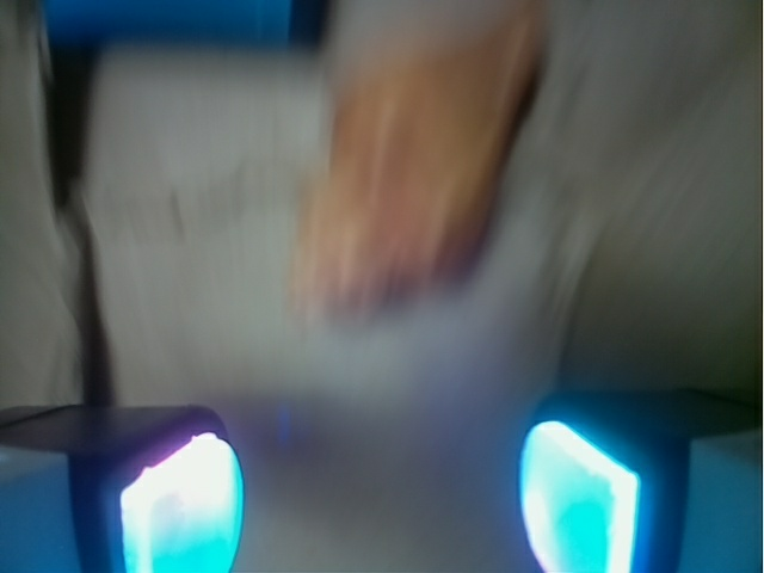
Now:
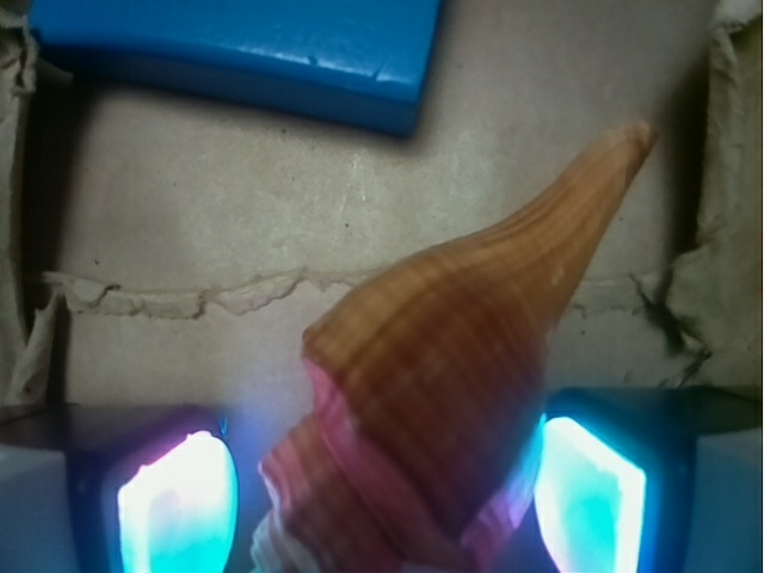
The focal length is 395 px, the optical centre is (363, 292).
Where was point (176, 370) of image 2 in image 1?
[168, 303]
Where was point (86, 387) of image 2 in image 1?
[114, 318]
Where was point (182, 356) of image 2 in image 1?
[171, 293]
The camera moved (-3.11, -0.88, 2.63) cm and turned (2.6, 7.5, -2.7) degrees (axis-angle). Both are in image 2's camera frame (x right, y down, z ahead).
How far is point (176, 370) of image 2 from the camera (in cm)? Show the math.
Same point in image 1: (168, 303)
Lens distortion: small
With the camera's turn undone = (168, 303) rotated by (-2.6, -7.5, 2.7) degrees = (98, 311)
Shift in x = 98 - 176 = -78 px
Pixels from centre = 98 - 363 = -265 px
Depth = (focal length × move right - pixels from centre × move ahead) / shift = (395 × (-3.11) - (-265) × 2.63) / (-78) = (-1228.45 - (-696.95)) / (-78) = -531.5 / (-78) = 6.8 cm
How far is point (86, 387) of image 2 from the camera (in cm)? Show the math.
Same point in image 1: (114, 318)
Lens distortion: too large to triangulate
Depth ≈ 6.6 cm
